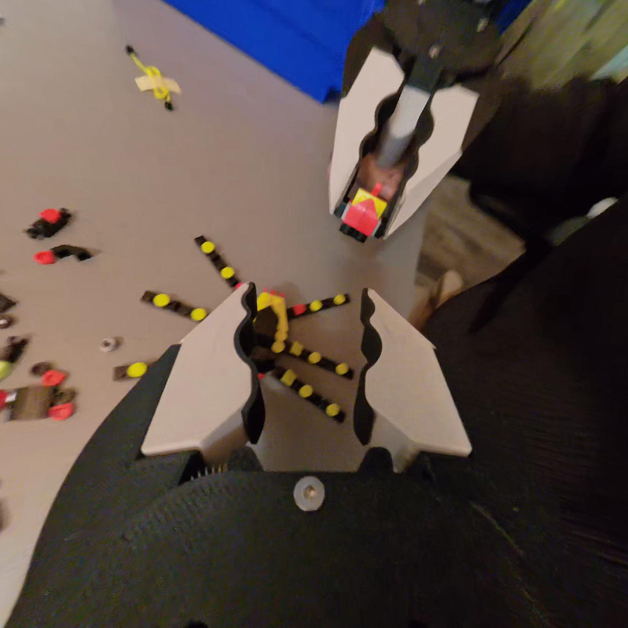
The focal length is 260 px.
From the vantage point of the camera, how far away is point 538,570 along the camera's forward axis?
1.70 inches

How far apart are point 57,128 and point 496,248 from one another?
2.109 m

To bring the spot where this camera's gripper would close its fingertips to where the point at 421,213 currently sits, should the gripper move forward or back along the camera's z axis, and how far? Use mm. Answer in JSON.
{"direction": "forward", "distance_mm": 179}

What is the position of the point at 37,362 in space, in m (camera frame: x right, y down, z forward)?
(-0.152, 0.027, 0.145)

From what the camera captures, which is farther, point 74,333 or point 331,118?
point 331,118

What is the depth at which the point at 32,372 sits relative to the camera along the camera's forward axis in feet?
0.461

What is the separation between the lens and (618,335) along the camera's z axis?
0.547 ft

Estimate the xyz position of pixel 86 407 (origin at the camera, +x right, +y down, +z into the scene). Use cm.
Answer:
(-12.6, 5.2, 14.6)

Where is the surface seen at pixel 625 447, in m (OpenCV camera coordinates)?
(0.170, 0.073, 0.143)

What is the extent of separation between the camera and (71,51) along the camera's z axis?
225 mm

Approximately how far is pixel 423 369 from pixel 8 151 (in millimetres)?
289

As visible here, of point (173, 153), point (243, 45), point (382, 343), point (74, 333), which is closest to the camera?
point (382, 343)

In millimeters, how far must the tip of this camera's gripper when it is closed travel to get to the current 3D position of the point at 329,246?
117

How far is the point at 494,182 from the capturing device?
306 millimetres

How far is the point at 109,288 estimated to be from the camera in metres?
0.171

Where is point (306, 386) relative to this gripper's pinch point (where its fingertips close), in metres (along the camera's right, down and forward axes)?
(-0.005, 0.066, 0.035)

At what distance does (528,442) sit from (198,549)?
0.212 m

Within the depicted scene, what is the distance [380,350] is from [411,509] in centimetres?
5.1

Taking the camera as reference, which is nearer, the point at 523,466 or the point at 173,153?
the point at 523,466

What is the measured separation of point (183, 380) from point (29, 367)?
133 mm

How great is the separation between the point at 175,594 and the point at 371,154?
0.246 metres

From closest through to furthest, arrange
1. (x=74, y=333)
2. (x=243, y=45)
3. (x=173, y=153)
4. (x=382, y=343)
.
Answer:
(x=382, y=343), (x=74, y=333), (x=173, y=153), (x=243, y=45)

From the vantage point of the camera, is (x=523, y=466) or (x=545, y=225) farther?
(x=545, y=225)

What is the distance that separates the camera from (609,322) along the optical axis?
0.174 metres

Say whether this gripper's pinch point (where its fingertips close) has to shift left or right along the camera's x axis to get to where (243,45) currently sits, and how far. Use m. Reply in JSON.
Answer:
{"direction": "left", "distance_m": 0.081}

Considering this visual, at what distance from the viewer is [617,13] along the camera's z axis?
8.203 feet

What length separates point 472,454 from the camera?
61 mm
